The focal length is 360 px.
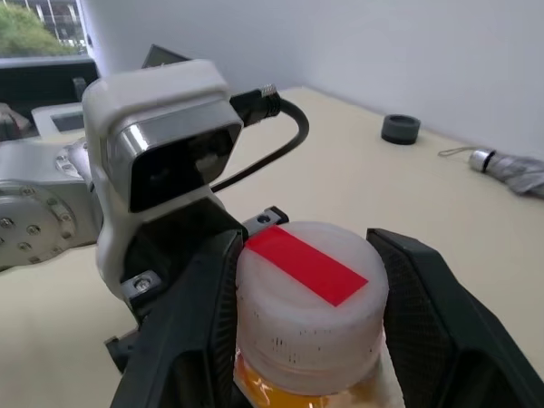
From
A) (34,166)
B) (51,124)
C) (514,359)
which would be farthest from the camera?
(51,124)

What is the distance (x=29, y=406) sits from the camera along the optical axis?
237 mm

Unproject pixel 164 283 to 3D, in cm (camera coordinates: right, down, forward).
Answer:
(-4.1, 3.0, 13.5)

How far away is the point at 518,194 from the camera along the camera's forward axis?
49.2 centimetres

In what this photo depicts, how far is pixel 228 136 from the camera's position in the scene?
0.419 ft

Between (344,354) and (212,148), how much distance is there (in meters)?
0.081

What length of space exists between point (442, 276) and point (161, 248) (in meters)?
0.102

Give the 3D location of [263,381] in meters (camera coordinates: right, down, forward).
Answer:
(-0.002, 0.049, 0.098)

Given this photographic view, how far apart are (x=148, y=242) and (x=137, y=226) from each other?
1.1cm

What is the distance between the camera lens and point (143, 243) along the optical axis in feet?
0.478

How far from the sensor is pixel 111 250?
0.153 m

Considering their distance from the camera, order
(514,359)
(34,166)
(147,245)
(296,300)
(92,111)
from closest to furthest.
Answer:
(514,359) → (296,300) → (92,111) → (147,245) → (34,166)

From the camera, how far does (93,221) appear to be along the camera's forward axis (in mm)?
197

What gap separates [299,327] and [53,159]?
17.8 cm

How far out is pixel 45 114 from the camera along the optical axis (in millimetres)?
978

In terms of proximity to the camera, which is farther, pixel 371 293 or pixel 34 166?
pixel 34 166

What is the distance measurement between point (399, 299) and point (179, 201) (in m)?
0.102

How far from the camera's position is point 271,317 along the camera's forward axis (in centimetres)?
8.1

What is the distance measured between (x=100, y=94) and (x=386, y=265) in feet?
0.312

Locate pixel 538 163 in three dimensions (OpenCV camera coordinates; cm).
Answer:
(36.2, -5.5, 48.5)

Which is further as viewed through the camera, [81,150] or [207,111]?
[81,150]

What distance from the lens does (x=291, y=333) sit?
79 mm

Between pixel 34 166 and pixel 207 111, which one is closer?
pixel 207 111
